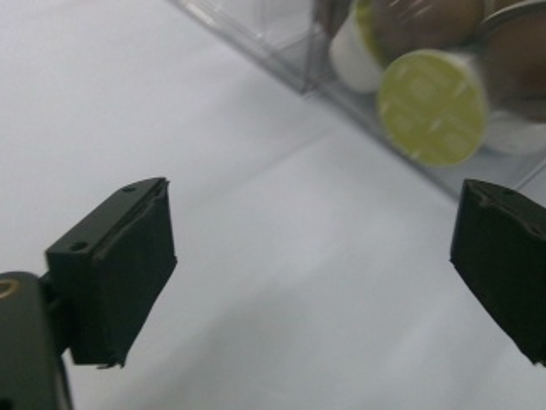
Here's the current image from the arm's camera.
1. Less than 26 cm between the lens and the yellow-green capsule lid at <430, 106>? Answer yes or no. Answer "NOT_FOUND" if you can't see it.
Yes
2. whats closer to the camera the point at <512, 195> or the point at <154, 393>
Closer: the point at <512, 195>
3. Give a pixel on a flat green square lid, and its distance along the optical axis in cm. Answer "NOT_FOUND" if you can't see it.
NOT_FOUND
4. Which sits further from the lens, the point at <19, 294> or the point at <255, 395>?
The point at <255, 395> is deeper.
